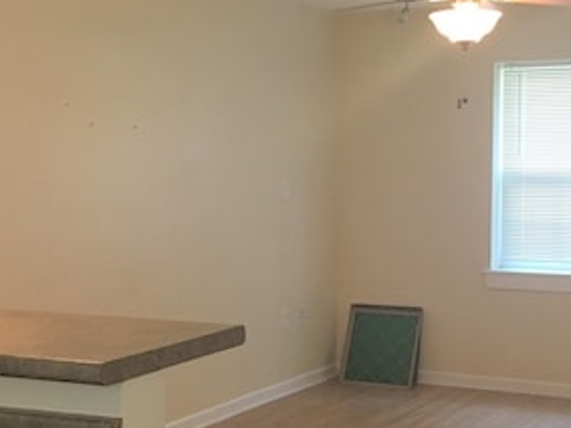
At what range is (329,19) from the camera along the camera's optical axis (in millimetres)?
6556

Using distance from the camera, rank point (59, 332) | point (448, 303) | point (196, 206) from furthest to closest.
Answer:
1. point (448, 303)
2. point (196, 206)
3. point (59, 332)

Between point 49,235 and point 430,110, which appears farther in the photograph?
point 430,110

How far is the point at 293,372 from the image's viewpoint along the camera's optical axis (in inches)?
248

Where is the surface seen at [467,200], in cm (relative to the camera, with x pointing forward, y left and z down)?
(630, -112, -8)

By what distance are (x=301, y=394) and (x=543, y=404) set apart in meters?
1.44

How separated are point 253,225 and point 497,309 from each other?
63.2 inches

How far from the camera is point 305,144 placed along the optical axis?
20.9 feet

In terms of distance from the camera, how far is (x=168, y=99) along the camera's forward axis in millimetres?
5211

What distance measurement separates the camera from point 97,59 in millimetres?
4772

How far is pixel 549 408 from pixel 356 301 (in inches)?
59.5

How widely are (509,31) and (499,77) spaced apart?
0.28 meters

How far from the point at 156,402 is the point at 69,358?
20 cm

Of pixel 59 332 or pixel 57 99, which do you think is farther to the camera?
pixel 57 99

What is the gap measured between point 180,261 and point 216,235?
1.12 ft

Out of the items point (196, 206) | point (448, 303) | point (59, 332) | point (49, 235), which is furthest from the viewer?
point (448, 303)

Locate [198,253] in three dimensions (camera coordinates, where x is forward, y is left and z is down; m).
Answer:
(5.44, 0.45, 0.21)

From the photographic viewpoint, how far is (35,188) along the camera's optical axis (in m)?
4.46

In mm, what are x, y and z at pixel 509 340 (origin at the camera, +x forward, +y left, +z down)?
(6202, -1370, 771)

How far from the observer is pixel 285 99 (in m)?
6.15

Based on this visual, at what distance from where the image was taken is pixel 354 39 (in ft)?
21.5

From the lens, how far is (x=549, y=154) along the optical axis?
608cm

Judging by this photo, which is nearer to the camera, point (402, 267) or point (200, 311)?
point (200, 311)
